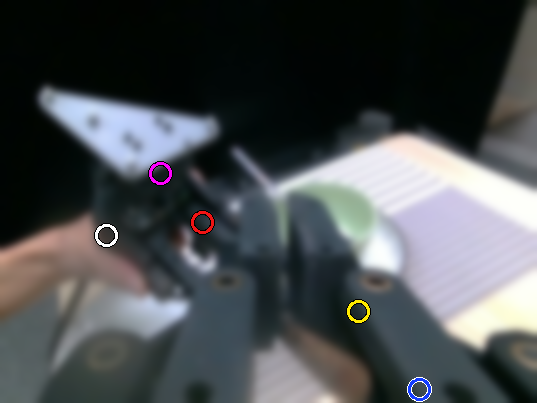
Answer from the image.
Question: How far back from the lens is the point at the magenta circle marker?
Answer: About 19.2 centimeters.

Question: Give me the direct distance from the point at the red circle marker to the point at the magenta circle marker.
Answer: About 5.3 centimeters.

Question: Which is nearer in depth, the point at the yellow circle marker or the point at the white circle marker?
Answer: The point at the yellow circle marker.

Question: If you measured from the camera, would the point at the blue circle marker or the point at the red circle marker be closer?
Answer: The point at the blue circle marker.

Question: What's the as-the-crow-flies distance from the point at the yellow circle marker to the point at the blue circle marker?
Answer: About 1.9 centimeters.

